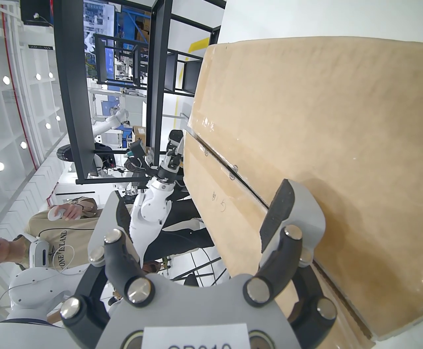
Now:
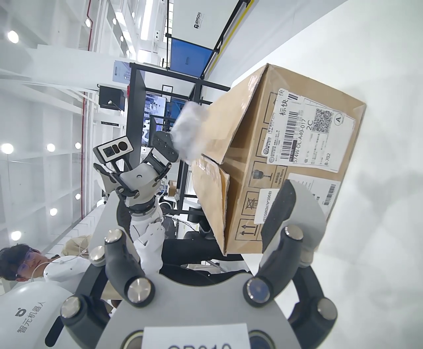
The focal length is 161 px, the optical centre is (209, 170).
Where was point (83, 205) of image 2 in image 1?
[32, 154]
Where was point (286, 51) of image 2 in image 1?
out of view
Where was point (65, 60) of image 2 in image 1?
out of view
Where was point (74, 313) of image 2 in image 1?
on the gripper
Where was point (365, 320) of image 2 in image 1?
out of view
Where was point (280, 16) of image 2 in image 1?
out of view
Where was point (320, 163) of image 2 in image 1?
out of view
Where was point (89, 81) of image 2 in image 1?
out of view
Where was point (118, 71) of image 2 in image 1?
out of view
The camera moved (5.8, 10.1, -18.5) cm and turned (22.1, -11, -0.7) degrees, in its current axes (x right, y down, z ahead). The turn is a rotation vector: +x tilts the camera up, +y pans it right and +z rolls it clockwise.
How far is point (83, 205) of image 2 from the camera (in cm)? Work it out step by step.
In image 1: (32, 154)
Lens distortion: too large to triangulate
Depth: about 507.0 cm
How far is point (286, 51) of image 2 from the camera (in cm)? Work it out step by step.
In image 1: out of view, so can't triangulate
Depth: about 38.5 cm
